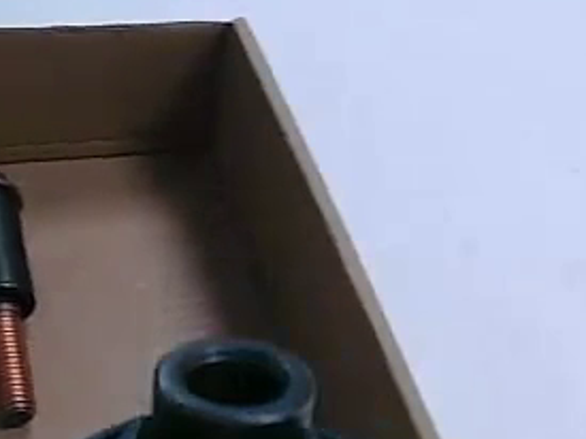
The range from the camera to the spot at pixel (58, 220) is 273 millimetres.
From the camera's viewpoint, the closer of the spot at pixel (565, 11) and the spot at pixel (139, 378) is the spot at pixel (139, 378).
Measured from the camera, the closer of the spot at pixel (516, 50) and the spot at pixel (218, 316) is the spot at pixel (218, 316).
The range from the camera to the spot at pixel (512, 13) is 393 millimetres.
The spot at pixel (525, 423) sits 257 millimetres from the camera.
Measured in 3D, the distance from the spot at pixel (516, 50) to the spot at pixel (58, 220) is 195 millimetres.
